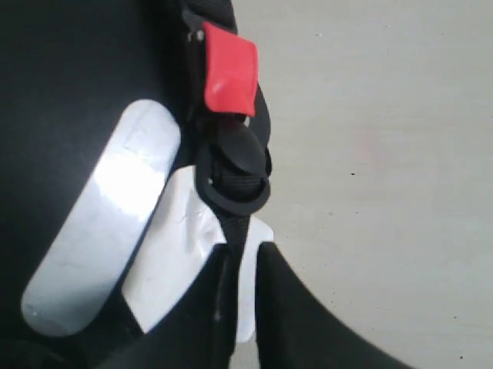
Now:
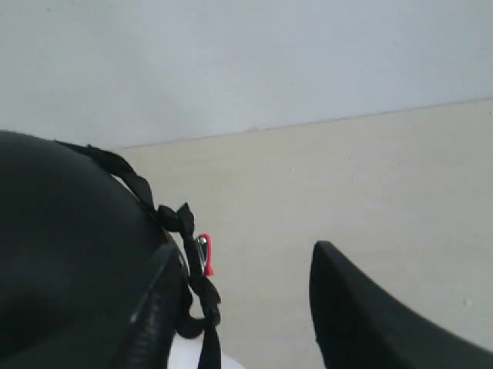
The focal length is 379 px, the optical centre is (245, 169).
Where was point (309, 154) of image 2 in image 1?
[340, 20]
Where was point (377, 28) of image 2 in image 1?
out of view
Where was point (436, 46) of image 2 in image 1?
out of view
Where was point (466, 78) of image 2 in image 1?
out of view
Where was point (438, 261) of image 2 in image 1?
[475, 140]
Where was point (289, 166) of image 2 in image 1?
[316, 33]
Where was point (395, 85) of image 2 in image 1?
out of view
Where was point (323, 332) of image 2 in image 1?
on the gripper
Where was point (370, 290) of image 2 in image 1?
on the gripper
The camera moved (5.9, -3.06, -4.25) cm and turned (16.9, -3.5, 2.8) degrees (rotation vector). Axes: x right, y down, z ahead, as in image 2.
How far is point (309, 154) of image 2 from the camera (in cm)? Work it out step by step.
In image 1: (340, 20)
Lens distortion: small
Without the rotation = (340, 20) rotated by (-16.9, 3.5, -2.8) degrees = (353, 133)
Parallax in x = 353 - 309 = 44 px
Pixels from centre = 353 - 245 = 108 px
Depth = (focal length · move right - pixels from centre · move ahead) / parallax = (379 · 5.9 - 108 · (-4.25)) / 44 = (2236.1 - (-459)) / 44 = 2695.1 / 44 = 61.3 cm
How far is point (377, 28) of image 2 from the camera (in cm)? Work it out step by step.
In image 1: out of view, so can't triangulate
Depth ≈ 49.9 cm
